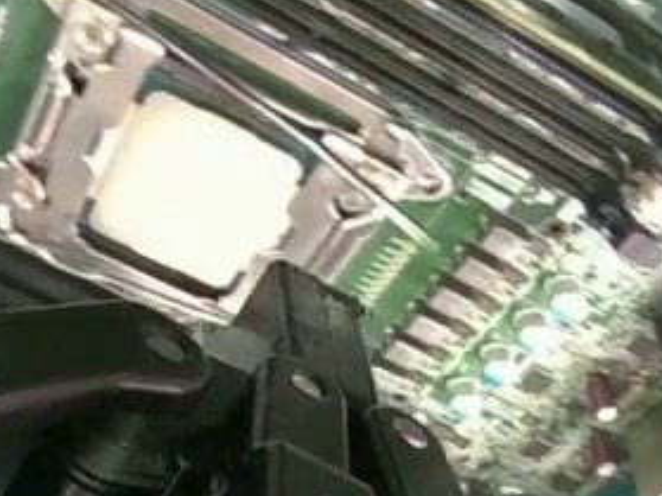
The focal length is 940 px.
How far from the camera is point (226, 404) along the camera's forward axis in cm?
11.8

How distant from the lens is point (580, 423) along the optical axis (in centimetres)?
26.7

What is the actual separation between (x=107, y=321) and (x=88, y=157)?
0.117m

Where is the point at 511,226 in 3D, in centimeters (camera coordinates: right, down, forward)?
(4.2, -0.4, 22.7)

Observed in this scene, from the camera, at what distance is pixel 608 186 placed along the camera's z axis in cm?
21.6

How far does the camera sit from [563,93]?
8.22 inches

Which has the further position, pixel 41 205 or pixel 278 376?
pixel 41 205

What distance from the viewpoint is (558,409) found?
26.4 centimetres

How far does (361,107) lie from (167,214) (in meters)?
0.052

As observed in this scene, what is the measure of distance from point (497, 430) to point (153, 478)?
0.177 metres

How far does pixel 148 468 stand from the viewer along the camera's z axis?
109 mm

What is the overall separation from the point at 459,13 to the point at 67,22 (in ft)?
0.267

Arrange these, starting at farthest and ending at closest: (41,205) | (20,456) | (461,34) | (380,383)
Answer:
(380,383), (41,205), (461,34), (20,456)

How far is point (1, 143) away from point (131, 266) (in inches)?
1.72

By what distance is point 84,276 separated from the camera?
0.246 metres

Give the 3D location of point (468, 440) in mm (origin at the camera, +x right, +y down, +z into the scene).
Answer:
(40, 56, 274)

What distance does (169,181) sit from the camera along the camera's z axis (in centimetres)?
22.0

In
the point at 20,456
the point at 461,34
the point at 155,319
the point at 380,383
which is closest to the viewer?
the point at 20,456

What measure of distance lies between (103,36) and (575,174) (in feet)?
0.350

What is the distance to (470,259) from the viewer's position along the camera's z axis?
230mm

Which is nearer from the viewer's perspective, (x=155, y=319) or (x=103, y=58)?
(x=155, y=319)

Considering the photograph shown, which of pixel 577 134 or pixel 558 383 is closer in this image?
pixel 577 134

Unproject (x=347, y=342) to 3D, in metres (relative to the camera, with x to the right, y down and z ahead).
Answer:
(0.002, 0.015, 0.146)
